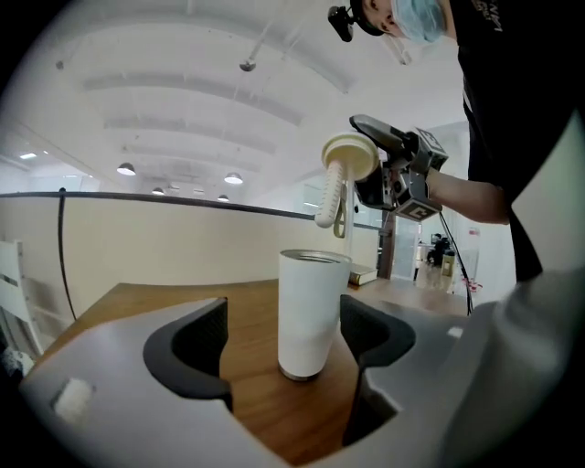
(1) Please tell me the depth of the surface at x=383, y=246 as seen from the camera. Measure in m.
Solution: 1.450
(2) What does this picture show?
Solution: It shows a white tumbler on a wooden table between the jaws of a gripper, while a masked person uses another gripping device to hold a cream-colored lid nearby.
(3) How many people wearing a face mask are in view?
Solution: There is one person wearing a face mask.
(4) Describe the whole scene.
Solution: A white tumbler stands open on a wooden table, framed by a gripper's dark-padded jaws in a wide fisheye view. On the right, a person in a dark shirt and a blue face mask holds a cream-colored lid with a handheld device. Behind them are a pale partition and a white ceiling with hanging lamps.
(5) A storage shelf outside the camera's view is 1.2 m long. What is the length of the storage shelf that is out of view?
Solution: The storage shelf is 1.2 m long.
